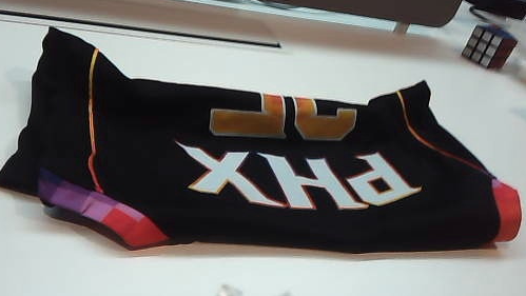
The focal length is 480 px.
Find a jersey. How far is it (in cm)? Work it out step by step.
Location: (257, 171)
Edges: (24, 128), (520, 200)
Size in pixels = sqrt((520 - 24)^2 + (200 - 128)^2) = 501 px
Actual size: about 42.1 cm
Depth = focal length * actual size / size in pixels = 480 * 42.1 / 501 = 40.3 cm
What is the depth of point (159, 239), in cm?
31.0
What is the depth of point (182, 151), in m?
0.396
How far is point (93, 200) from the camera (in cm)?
30.8
